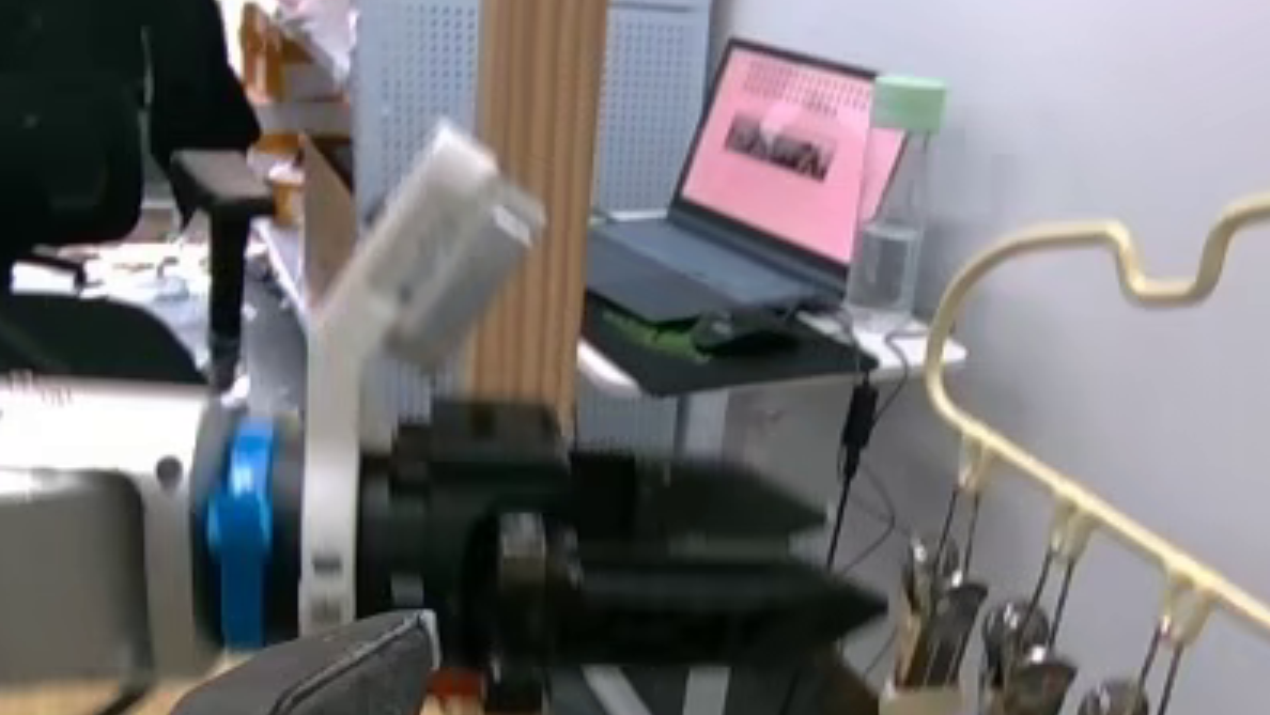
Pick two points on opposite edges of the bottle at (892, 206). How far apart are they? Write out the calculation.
Real size ≈ 23.8 cm
Edge pixels: (878, 311), (911, 79)
Size in the image = sqrt((911 - 878)^2 + (311 - 79)^2) = 234 px
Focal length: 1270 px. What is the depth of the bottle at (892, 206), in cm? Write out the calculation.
Distance = focal length * real size / size in the image = 1270 * 23.8 / 234 = 129.2 cm
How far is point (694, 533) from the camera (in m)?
0.28
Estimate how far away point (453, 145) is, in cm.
24.5
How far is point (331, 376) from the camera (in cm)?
24.9
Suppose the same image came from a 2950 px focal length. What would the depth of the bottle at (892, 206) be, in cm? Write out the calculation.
Distance = focal length * real size / size in the image = 2950 * 23.8 / 234 = 300.0 cm
